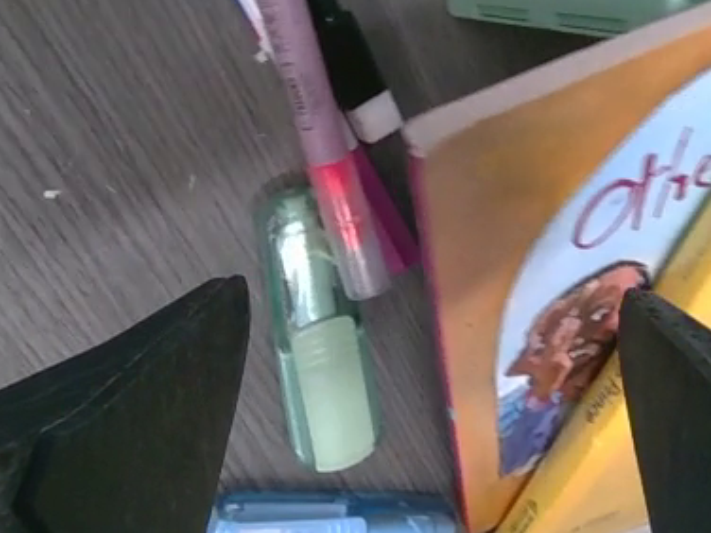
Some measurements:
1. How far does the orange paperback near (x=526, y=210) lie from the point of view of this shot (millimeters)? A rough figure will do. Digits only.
163
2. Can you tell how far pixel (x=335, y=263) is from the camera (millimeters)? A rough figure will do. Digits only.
228
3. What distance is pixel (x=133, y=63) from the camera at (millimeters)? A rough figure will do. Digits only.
201
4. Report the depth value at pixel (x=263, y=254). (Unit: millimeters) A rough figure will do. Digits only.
225
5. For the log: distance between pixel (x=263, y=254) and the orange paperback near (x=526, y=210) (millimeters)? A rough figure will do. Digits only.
86
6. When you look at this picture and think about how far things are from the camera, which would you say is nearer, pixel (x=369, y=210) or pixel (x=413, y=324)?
pixel (x=369, y=210)
